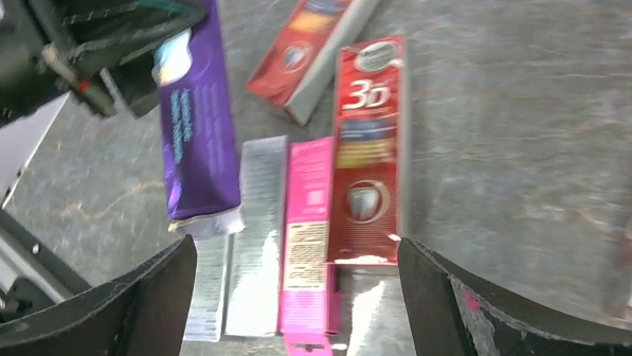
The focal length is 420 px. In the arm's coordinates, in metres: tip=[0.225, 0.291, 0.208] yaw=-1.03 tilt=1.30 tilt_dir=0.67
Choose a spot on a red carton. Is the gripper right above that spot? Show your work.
Red carton: at (371, 178)
Spot straight below the gripper: (405, 312)
Gap right in the picture ≈ -0.008 m
Gap up in the picture ≈ 0.095 m
Picture right, in the arm's axes = (cos(yaw), sin(yaw)) = (cos(-1.03), sin(-1.03)) = (0.515, -0.857)
Picture up, in the arm's axes = (-sin(yaw), cos(yaw)) = (0.857, 0.515)
Move = gap right × picture right + gap up × picture up = -0.008 × (0.515, -0.857) + 0.095 × (0.857, 0.515) = (0.077, 0.056) m
Target = tip + move = (0.225, 0.291) + (0.077, 0.056) = (0.302, 0.347) m
Distance to move = √(0.077² + 0.056²) = 0.095 m
Lined up (within 0.02 m)? 0.095 ≥ 0.02, so no
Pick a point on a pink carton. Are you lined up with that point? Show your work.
Pink carton: at (309, 295)
Spot straight below the gripper: (405, 312)
Gap right in the picture ≈ -0.063 m
Gap up in the picture ≈ 0.012 m
Picture right, in the arm's axes = (cos(yaw), sin(yaw)) = (cos(-1.03), sin(-1.03)) = (0.515, -0.857)
Picture up, in the arm's axes = (-sin(yaw), cos(yaw)) = (0.857, 0.515)
Move = gap right × picture right + gap up × picture up = -0.063 × (0.515, -0.857) + 0.012 × (0.857, 0.515) = (-0.022, 0.060) m
Target = tip + move = (0.225, 0.291) + (-0.022, 0.060) = (0.203, 0.351) m
Distance to move = √((-0.022)² + 0.060²) = 0.064 m
Lined up (within 0.02 m)? 0.064 ≥ 0.02, so no
